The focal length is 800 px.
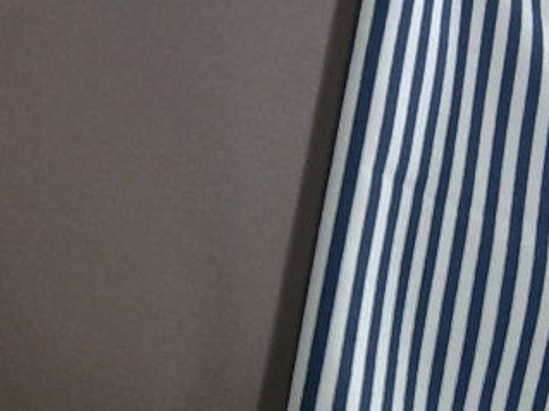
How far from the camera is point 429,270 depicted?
17.8 cm

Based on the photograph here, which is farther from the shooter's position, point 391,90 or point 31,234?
point 391,90

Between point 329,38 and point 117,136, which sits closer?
point 117,136

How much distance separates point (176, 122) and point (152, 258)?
29 mm

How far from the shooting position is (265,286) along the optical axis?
16.7cm

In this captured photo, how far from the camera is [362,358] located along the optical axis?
0.169 meters

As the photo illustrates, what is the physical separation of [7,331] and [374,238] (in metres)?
0.078

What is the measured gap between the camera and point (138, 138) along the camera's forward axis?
16.5 cm

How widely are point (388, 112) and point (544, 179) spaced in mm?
41

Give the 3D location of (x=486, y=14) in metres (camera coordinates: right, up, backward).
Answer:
(0.051, 0.046, -0.195)

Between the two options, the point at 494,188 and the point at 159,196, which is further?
the point at 494,188

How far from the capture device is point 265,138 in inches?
6.84

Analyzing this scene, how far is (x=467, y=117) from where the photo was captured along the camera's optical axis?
7.40 inches

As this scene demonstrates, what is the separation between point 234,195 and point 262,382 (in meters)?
0.040

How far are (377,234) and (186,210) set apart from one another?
0.043m

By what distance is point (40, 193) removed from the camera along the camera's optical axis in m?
0.156

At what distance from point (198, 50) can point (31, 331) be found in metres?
0.068

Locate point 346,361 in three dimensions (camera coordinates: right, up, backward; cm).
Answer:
(1.5, -3.3, -16.8)

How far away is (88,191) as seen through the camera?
0.522ft

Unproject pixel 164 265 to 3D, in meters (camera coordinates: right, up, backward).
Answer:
(-0.022, -0.012, -0.161)

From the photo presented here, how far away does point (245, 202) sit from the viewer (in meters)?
0.169
